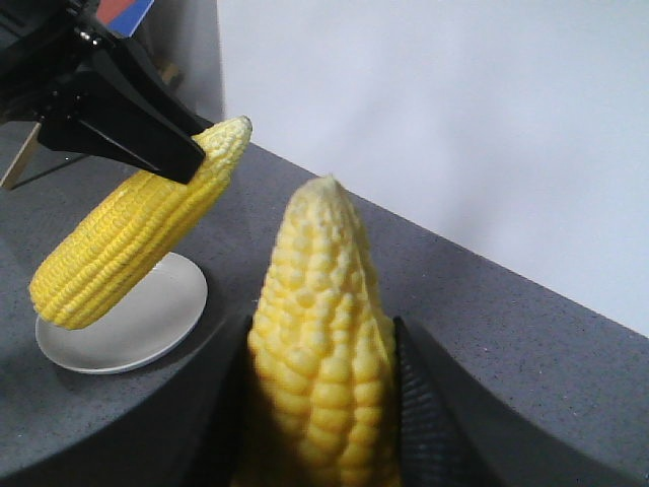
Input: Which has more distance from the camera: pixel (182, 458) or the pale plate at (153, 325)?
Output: the pale plate at (153, 325)
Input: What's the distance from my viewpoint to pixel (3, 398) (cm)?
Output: approximately 56.3 centimeters
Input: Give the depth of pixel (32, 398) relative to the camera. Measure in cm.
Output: approximately 57.0 centimeters
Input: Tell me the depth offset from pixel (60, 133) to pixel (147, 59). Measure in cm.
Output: approximately 4.3 centimeters
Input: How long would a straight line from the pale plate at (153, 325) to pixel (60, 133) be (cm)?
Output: approximately 41.6 centimeters
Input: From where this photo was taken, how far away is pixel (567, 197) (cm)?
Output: approximately 60.8 centimeters
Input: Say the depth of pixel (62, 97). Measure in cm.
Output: approximately 25.1 centimeters
